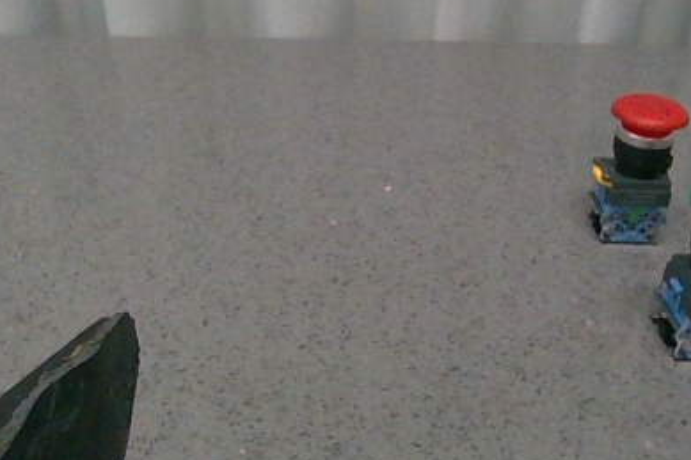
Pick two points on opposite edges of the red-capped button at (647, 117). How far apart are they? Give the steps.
Physical size ≈ 3.5 cm
Opposite edges: (617, 117), (688, 117)
Size in the image = 688 − 617 = 71 px
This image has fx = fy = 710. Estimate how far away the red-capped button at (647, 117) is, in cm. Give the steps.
Distance = focal length × physical size ÷ size in the image = 710 × 3.5 ÷ 71 = 35.0 cm
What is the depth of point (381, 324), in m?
0.33
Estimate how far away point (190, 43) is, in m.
0.68
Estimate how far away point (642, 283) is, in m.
0.36
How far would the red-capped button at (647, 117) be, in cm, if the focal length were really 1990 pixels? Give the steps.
Distance = focal length × physical size ÷ size in the image = 1990 × 3.5 ÷ 71 = 98.1 cm
